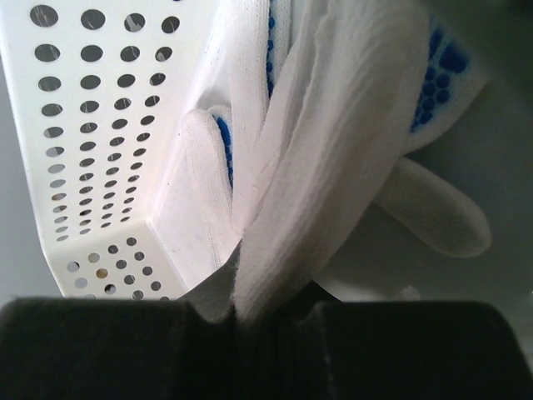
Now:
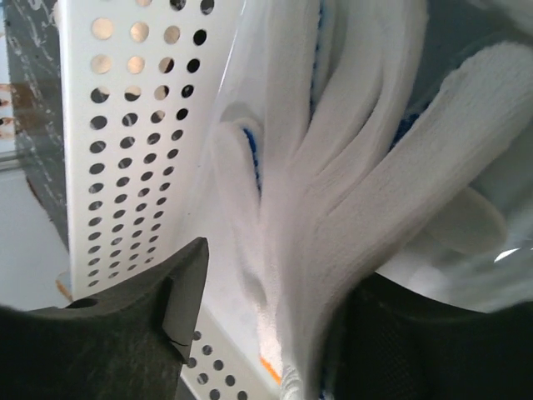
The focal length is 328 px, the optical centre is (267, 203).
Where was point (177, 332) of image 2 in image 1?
on the gripper
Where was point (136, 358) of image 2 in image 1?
on the gripper
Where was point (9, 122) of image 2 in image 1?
out of view
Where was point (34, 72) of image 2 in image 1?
out of view
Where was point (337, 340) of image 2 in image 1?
on the gripper
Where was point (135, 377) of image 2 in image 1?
on the gripper
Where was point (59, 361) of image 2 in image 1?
on the gripper
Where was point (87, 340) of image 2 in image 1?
on the gripper
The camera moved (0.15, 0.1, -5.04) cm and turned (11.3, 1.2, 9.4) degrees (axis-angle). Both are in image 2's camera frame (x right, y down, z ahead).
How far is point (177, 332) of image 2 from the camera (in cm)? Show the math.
In image 1: it moves with the camera, so can't triangulate
Depth ≈ 9.3 cm
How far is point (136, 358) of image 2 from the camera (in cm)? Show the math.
In image 1: it moves with the camera, so can't triangulate
Depth ≈ 6.4 cm
